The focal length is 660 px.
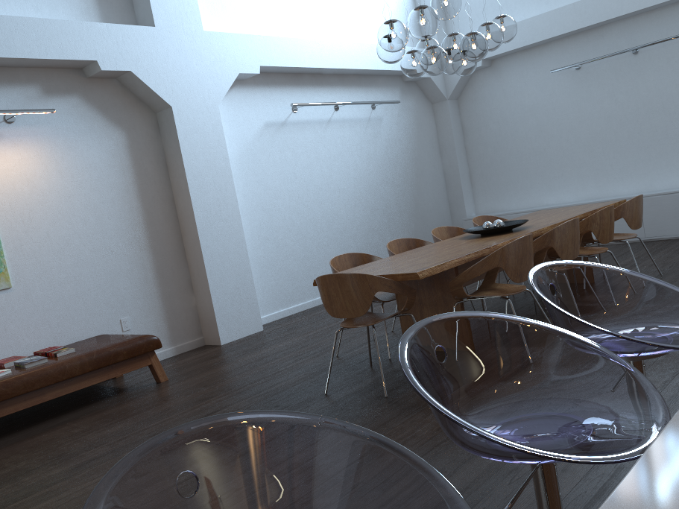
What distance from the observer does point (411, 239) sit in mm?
6366

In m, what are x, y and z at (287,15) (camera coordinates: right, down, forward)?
(-0.67, -3.08, 8.59)

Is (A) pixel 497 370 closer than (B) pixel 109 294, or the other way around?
(A) pixel 497 370

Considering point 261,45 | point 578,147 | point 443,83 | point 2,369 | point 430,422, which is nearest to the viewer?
point 430,422

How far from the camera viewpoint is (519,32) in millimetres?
9615

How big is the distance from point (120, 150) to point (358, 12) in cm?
453

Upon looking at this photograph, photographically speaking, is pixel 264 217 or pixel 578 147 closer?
pixel 264 217

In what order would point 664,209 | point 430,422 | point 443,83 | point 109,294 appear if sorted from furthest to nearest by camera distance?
point 443,83, point 664,209, point 109,294, point 430,422

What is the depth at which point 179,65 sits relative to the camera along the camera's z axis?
6.97 m

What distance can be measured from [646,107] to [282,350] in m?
6.15

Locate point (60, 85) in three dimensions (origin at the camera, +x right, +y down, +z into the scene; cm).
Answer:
(-264, -160, 634)

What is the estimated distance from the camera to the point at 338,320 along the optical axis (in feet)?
23.8

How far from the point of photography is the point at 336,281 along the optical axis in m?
4.35

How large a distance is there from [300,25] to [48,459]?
20.9ft

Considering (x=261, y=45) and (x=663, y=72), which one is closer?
(x=261, y=45)

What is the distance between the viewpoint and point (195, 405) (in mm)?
4895

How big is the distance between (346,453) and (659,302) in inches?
50.3

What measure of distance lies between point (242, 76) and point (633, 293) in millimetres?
6504

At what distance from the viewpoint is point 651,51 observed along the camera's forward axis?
8.76 metres

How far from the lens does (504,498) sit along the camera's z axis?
264cm

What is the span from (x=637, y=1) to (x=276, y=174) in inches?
203

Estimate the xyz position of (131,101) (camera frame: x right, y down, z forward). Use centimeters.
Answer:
(-214, -157, 687)

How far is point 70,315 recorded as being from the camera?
6.23 m
